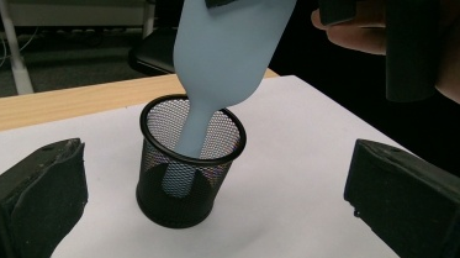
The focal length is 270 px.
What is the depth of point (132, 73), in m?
1.711
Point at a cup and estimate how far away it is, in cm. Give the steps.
Location: (174, 173)
Edge pixels: (141, 159), (230, 165)
Span in the image = √((230 - 141)² + (165 - 159)²) = 89 px
Physical span ≈ 7.6 cm
Depth = focal length · physical span / span in the image = 270 · 7.6 / 89 = 23.1 cm
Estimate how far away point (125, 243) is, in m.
0.239
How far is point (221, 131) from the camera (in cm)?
25.7
